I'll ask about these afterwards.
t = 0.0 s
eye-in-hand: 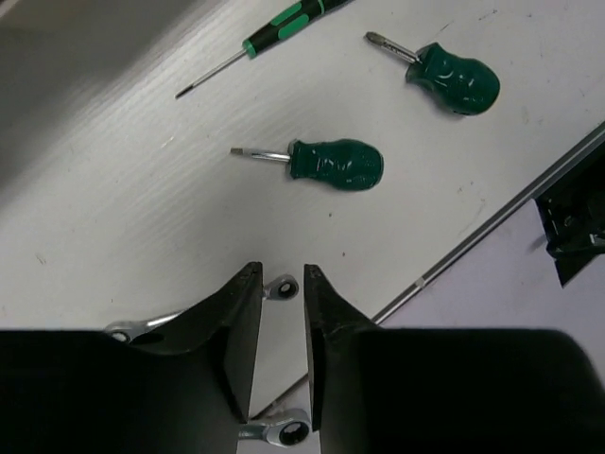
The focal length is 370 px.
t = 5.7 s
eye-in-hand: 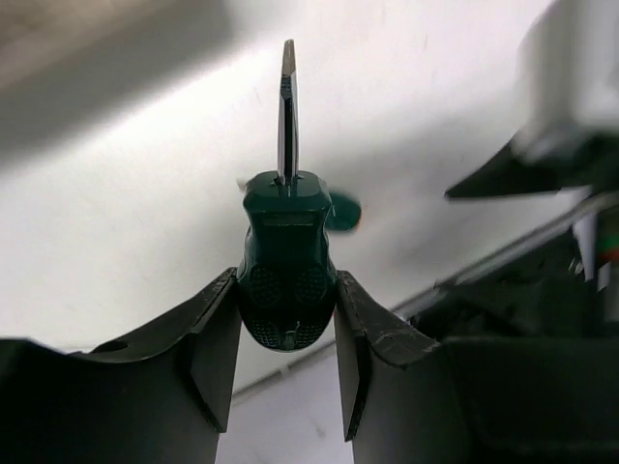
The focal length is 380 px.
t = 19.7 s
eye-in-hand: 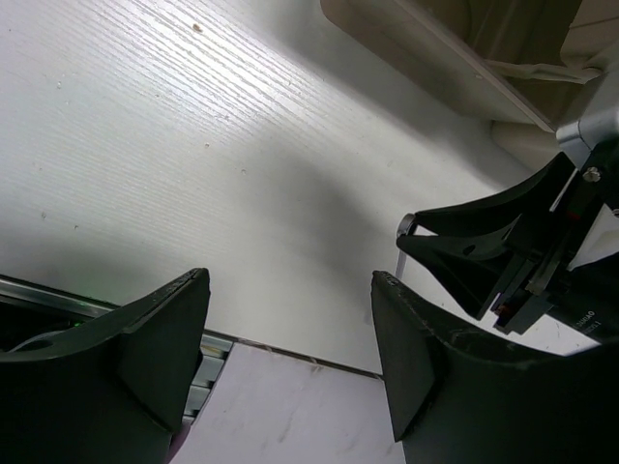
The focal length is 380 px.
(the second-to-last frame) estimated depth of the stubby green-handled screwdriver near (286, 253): 0.119 m
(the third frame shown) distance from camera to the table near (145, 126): 0.265 m
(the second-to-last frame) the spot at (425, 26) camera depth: 0.302 m
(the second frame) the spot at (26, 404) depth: 0.036 m
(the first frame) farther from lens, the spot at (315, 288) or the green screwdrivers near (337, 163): the green screwdrivers near (337, 163)
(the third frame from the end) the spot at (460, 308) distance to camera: 0.338 m
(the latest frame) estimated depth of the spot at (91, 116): 0.249 m
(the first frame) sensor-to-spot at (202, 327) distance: 0.083 m
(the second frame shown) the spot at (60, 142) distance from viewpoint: 0.260 m
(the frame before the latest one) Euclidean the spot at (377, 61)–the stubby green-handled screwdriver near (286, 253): 0.240 m
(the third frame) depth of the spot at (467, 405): 0.061 m
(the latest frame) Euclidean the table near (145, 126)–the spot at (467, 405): 0.266 m
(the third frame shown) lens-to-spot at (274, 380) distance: 0.363 m
